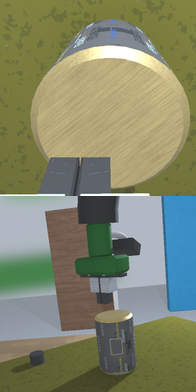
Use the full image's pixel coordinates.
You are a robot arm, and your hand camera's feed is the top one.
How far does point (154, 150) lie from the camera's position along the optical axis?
12.7 cm

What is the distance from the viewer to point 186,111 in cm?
12.1

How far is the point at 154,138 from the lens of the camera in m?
0.125

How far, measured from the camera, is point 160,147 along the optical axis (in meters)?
0.126

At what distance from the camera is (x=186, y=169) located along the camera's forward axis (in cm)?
26.0

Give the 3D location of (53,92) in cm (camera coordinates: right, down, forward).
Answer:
(-1.9, -0.2, 11.9)

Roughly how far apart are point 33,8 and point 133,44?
0.119 m

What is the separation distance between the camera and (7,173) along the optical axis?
0.271 metres

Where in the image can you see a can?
(112, 104)

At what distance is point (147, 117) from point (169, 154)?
0.074 ft

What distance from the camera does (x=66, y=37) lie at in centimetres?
22.0

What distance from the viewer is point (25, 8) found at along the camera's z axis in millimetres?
213

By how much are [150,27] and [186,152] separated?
0.397 feet

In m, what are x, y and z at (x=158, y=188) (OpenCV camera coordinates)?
(0.061, 0.090, 0.270)
